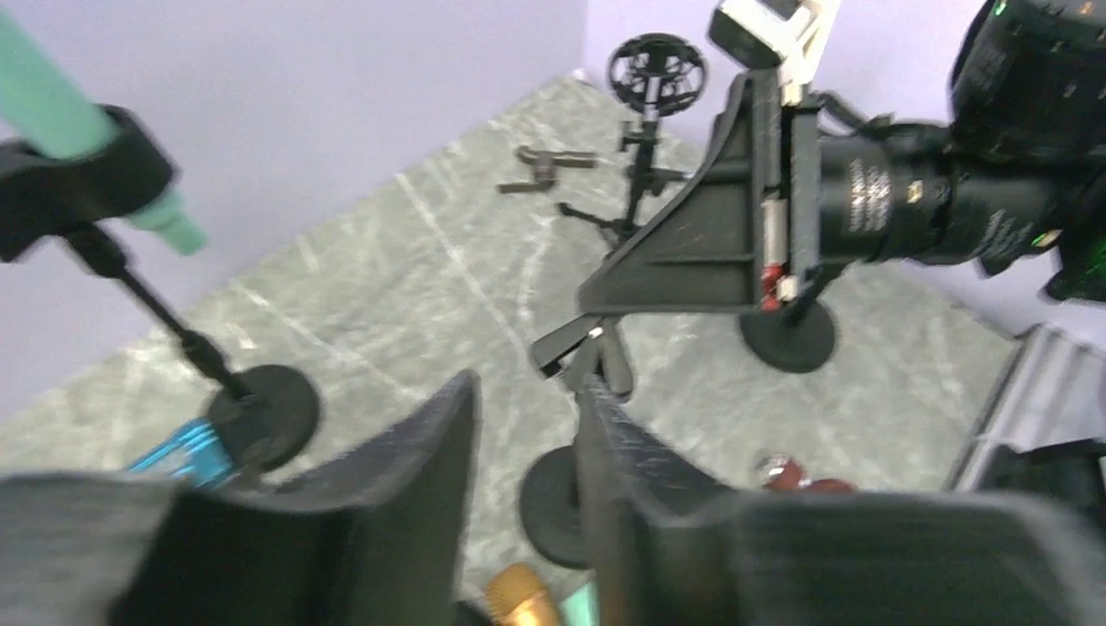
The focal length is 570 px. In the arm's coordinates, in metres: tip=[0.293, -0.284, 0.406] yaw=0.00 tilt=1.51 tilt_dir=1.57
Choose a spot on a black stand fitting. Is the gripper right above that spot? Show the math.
Black stand fitting: at (59, 194)
Where the gripper would land: (517, 603)
Error right in the picture ≈ -0.239 m
Error up in the picture ≈ 0.137 m
Picture right, in the arm's axes = (cos(yaw), sin(yaw)) = (cos(0.00), sin(0.00)) = (1.000, 0.000)
Picture up, in the arm's axes = (-sin(yaw), cos(yaw)) = (0.000, 1.000)
Move = error right × picture right + error up × picture up = -0.239 × (1.000, 0.000) + 0.137 × (0.000, 1.000) = (-0.239, 0.137) m
Goal = tip + move = (0.293, -0.284) + (-0.239, 0.137) = (0.054, -0.147) m
Distance to move = √((-0.239)² + 0.137²) = 0.275 m
Lined up (within 0.02 m)? 0.275 ≥ 0.02, so no
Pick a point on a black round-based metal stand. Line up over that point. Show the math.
Black round-based metal stand: at (547, 496)
Where the gripper would land: (517, 603)
Error right in the picture ≈ 0.023 m
Error up in the picture ≈ 0.094 m
Picture right, in the arm's axes = (cos(yaw), sin(yaw)) = (cos(0.00), sin(0.00)) = (1.000, 0.000)
Picture up, in the arm's axes = (-sin(yaw), cos(yaw)) = (0.000, 1.000)
Move = error right × picture right + error up × picture up = 0.023 × (1.000, 0.000) + 0.094 × (0.000, 1.000) = (0.023, 0.094) m
Goal = tip + move = (0.293, -0.284) + (0.023, 0.094) = (0.316, -0.190) m
Distance to move = √(0.023² + 0.094²) = 0.097 m
Lined up before moving (within 0.02 m)? 0.097 ≥ 0.02, so no
